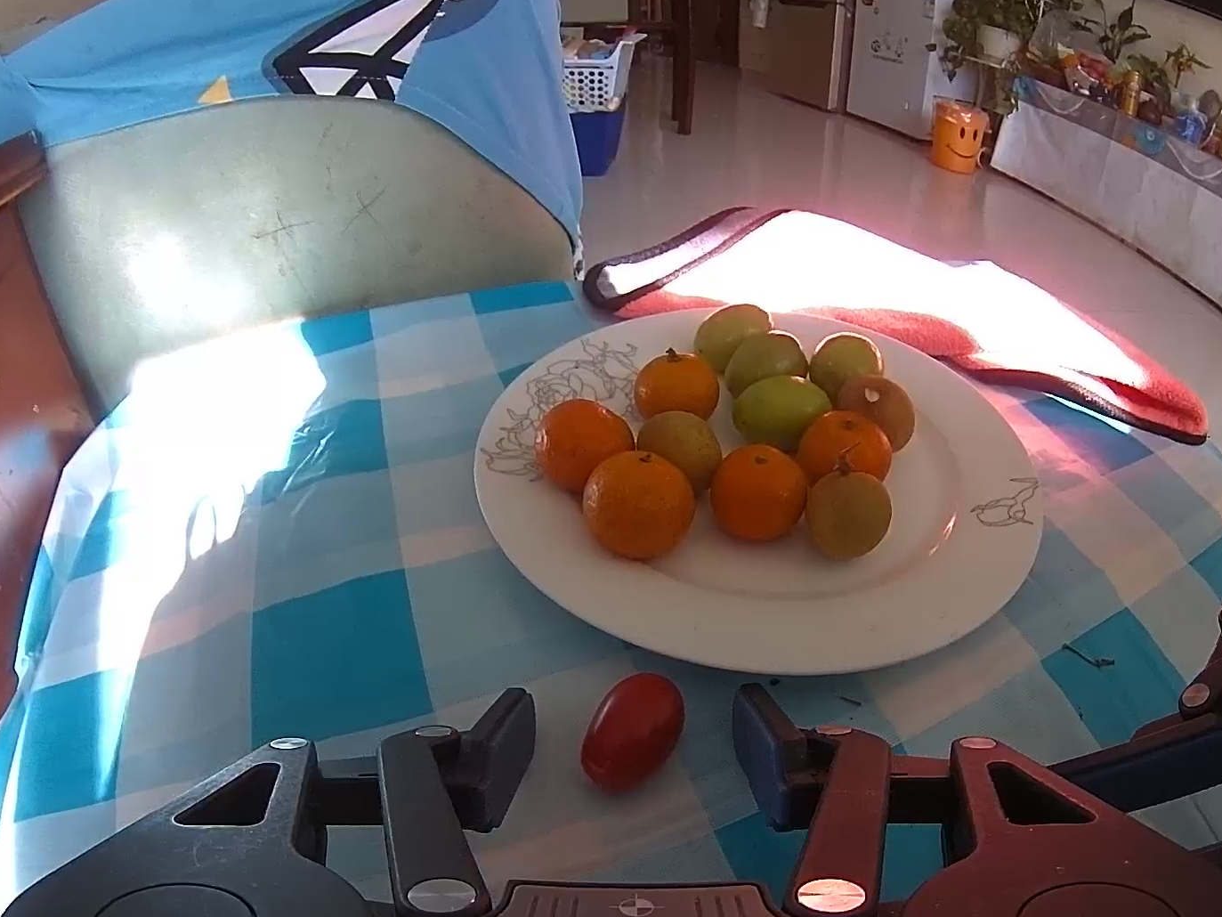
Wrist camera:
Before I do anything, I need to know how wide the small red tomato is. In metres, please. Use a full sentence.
The small red tomato has a width of 0.021 meters.

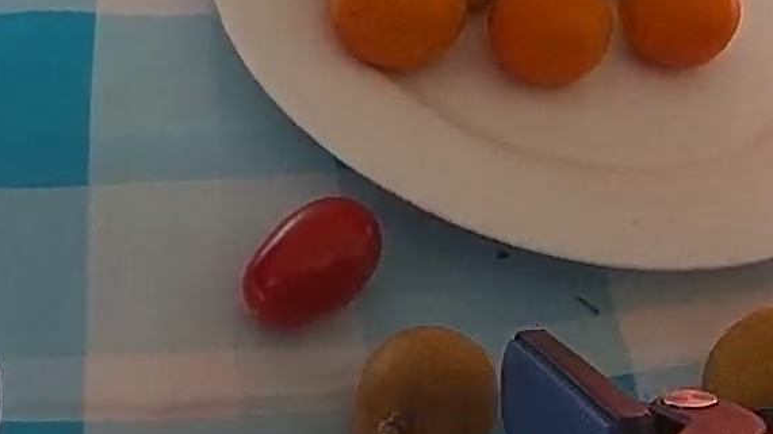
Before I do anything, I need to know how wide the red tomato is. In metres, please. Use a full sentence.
The red tomato has a width of 0.021 meters.

